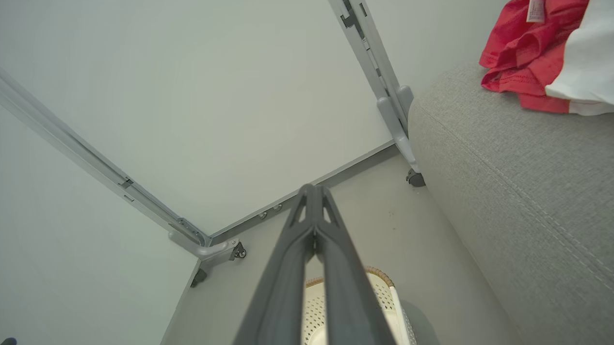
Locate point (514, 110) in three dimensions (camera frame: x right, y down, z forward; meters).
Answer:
(0.236, -0.071, 0.264)

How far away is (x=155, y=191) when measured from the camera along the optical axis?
0.96 m

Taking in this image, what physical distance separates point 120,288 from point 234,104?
0.68 meters

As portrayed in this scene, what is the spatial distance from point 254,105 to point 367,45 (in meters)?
0.39

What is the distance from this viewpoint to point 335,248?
7.3 centimetres

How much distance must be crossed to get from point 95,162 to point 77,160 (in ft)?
0.27

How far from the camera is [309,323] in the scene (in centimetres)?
53.3

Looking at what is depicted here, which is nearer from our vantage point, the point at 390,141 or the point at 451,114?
the point at 451,114

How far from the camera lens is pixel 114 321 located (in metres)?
0.67

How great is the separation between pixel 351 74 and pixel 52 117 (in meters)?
1.00

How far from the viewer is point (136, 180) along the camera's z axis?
929mm

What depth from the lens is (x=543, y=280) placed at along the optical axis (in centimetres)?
19.8

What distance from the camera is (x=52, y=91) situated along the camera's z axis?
2.393 ft

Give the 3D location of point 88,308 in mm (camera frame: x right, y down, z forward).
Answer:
(-609, 381, 627)

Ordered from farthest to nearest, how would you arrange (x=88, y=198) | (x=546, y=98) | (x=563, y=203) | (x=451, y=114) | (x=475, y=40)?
(x=88, y=198) → (x=475, y=40) → (x=451, y=114) → (x=546, y=98) → (x=563, y=203)

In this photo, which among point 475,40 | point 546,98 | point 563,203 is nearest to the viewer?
point 563,203

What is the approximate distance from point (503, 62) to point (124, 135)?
1039 millimetres

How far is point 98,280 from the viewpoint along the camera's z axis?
67.3cm

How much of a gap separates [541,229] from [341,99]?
63.1 cm

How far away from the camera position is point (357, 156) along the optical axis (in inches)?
34.20

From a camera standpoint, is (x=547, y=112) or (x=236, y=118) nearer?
(x=547, y=112)

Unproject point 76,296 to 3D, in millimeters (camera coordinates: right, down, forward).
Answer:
(-633, 342, 615)

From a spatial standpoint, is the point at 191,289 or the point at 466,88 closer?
the point at 466,88
